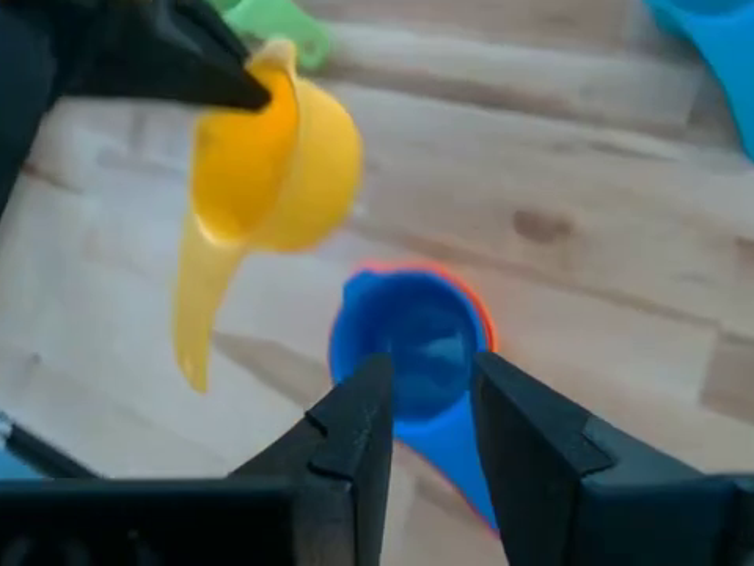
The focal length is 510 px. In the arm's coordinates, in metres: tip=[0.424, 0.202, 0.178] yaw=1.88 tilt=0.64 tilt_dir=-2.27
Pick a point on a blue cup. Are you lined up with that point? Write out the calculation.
Blue cup: at (407, 346)
Where the gripper would land if it went straight down: (534, 373)
Error right in the picture ≈ -0.066 m
Error up in the picture ≈ 0.015 m
Picture right, in the arm's axes = (cos(yaw), sin(yaw)) = (cos(1.88), sin(1.88)) = (-0.304, 0.953)
Picture up, in the arm's axes = (-sin(yaw), cos(yaw)) = (-0.953, -0.304)
Move = error right × picture right + error up × picture up = -0.066 × (-0.304, 0.953) + 0.015 × (-0.953, -0.304) = (0.006, -0.067) m
Goal = tip + move = (0.424, 0.202) + (0.006, -0.067) = (0.430, 0.135) m
Length of the move = √(0.006² + (-0.067)²) = 0.067 m
Lined up (within 0.02 m)? 0.067 ≥ 0.02, so no
